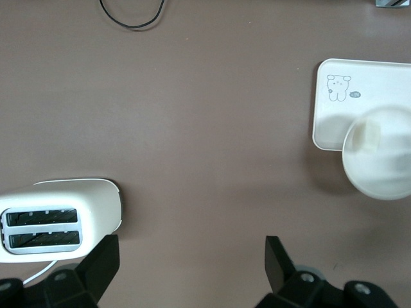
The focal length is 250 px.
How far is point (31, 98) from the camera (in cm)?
58.9
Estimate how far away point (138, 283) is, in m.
0.628
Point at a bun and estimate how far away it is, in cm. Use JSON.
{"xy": [367, 134], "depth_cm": 61.4}
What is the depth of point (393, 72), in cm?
60.6
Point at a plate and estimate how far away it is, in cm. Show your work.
Location: (385, 167)
Opposite edges: (376, 108), (376, 198)
Apparent size = 198 - 108 = 90 px
Real size: about 22.6 cm
Depth = focal length * real size / apparent size = 250 * 22.6 / 90 = 62.8 cm
